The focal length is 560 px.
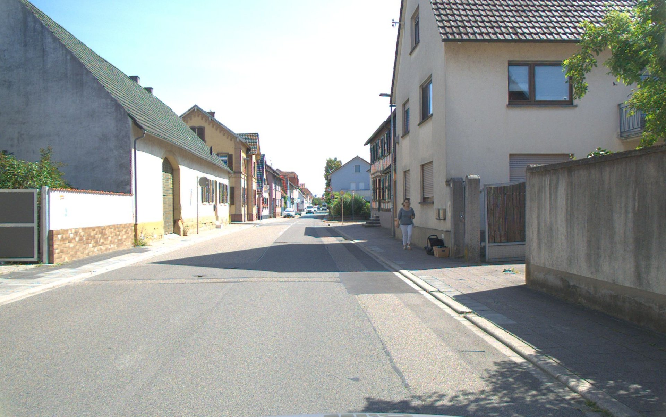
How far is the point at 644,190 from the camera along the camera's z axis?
266 inches

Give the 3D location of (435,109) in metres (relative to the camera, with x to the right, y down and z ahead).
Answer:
(3.02, -2.83, 17.51)

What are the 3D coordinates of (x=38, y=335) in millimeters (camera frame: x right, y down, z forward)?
(-3731, 1545, 6969)

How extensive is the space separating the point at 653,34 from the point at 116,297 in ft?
28.8

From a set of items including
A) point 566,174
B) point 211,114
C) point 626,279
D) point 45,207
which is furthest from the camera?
point 211,114

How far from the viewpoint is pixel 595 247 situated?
25.7 ft

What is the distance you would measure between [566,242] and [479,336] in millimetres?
2922

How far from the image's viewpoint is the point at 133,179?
71.1 feet

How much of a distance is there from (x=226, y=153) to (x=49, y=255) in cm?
4501

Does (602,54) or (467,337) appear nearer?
(602,54)

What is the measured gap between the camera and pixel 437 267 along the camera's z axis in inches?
526

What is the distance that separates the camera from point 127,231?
811 inches

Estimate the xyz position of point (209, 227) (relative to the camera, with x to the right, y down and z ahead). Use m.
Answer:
(-8.91, 1.50, 38.71)

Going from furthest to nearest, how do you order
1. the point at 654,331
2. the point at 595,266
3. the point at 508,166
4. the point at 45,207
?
the point at 508,166, the point at 45,207, the point at 595,266, the point at 654,331

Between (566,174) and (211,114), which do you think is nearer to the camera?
(566,174)

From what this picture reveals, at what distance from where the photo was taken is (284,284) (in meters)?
11.1

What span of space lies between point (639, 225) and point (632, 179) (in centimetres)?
55

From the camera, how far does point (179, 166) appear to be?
29.8 metres

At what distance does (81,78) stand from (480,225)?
52.1ft

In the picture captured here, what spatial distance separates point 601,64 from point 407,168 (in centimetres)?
1684

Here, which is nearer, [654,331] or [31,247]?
[654,331]

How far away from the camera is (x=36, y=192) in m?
14.7

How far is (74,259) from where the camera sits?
630 inches
